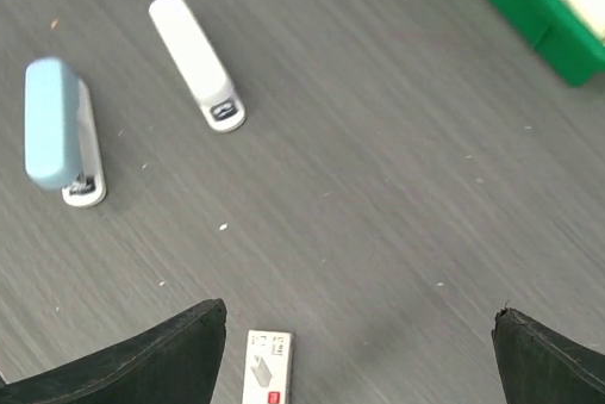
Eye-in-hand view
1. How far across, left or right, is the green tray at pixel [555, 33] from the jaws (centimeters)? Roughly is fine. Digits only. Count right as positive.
15
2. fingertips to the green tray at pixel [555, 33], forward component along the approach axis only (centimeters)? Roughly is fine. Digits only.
28
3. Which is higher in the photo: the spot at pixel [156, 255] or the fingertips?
the spot at pixel [156, 255]
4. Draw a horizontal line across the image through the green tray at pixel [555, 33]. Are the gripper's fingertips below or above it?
below
